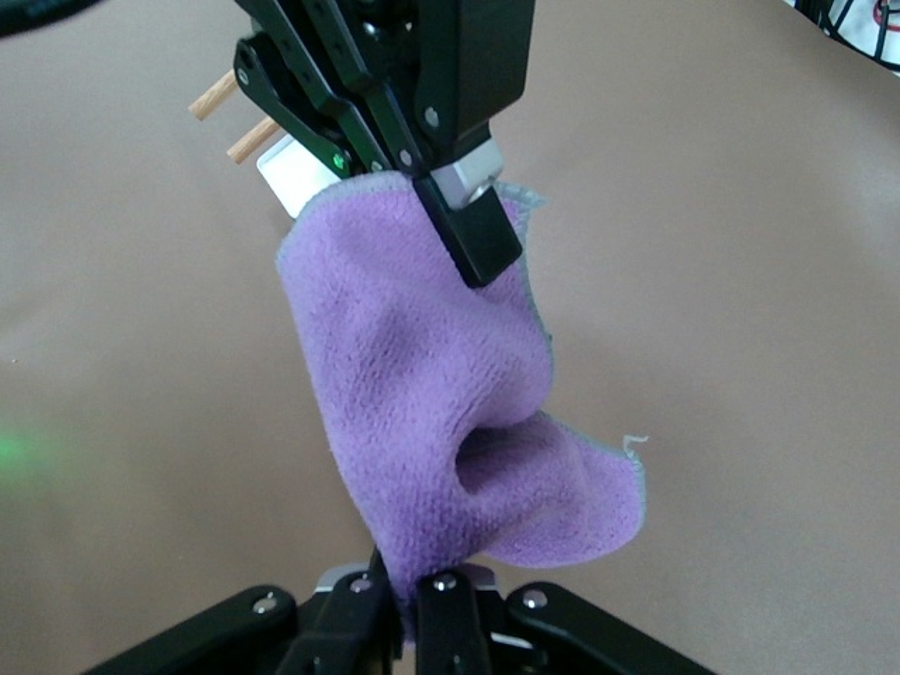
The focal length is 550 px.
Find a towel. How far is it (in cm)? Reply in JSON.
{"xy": [432, 369], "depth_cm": 13.9}
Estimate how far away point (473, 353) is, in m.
0.142
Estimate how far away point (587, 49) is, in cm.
54.1
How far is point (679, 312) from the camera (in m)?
0.442
